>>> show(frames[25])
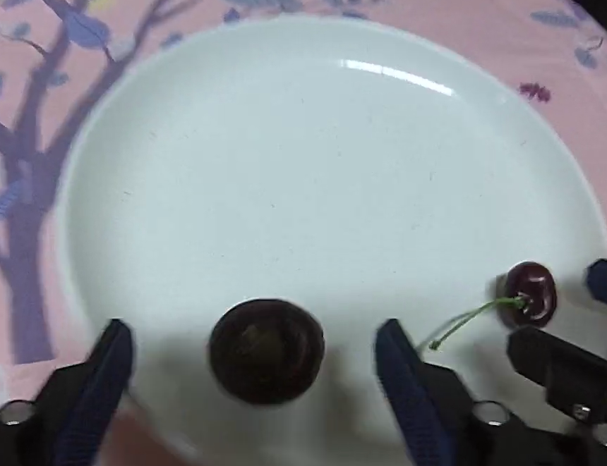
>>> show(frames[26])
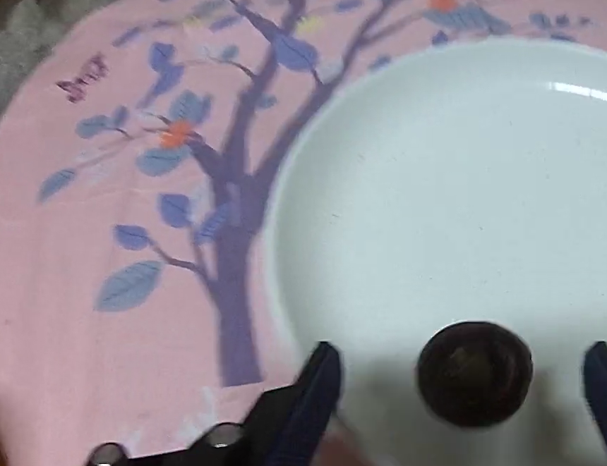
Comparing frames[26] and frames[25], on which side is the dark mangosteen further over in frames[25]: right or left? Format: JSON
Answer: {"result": "left"}
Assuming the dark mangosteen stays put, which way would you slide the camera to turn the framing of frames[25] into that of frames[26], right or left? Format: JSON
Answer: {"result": "left"}
